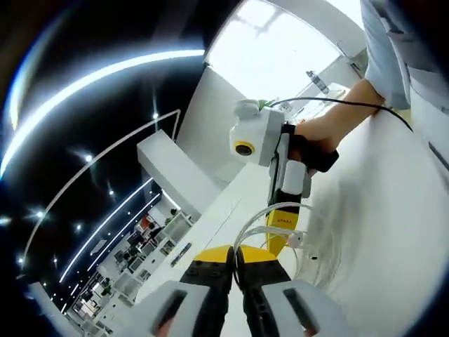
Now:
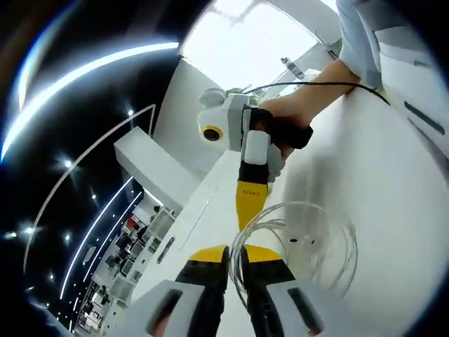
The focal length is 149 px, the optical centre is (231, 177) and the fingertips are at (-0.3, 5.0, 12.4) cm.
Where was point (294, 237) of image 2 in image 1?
[315, 255]
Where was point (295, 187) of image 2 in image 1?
[318, 208]
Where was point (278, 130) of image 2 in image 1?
[309, 155]
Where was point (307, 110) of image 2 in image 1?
[336, 133]
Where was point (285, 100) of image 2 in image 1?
[317, 123]
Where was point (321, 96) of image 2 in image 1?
[349, 118]
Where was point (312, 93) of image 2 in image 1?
[342, 115]
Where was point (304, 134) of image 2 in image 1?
[330, 158]
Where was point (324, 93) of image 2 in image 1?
[352, 115]
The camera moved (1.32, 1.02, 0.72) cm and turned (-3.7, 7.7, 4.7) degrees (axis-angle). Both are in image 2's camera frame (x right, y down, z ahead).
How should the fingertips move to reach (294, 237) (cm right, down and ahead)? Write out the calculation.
Same point in image 1: (315, 255)
Lens distortion: too large to triangulate
Depth by eye ≈ 14.2 cm
Right of the camera ≈ 6.8 cm
Down from the camera ≈ 6.5 cm
Offset = (right, down, depth) − fingertips = (6.8, 6.5, 14.2) − (-0.3, 5.0, 12.4) = (7.1, 1.5, 1.8) cm
Between the fingers? no
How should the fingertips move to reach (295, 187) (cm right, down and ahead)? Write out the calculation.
Same point in image 1: (318, 208)
Lens distortion: too large to triangulate
Depth by eye ≈ 20.5 cm
Right of the camera ≈ 9.3 cm
Down from the camera ≈ 1.4 cm
Offset = (right, down, depth) − fingertips = (9.3, 1.4, 20.5) − (-0.3, 5.0, 12.4) = (9.6, -3.6, 8.1) cm
Between the fingers? no
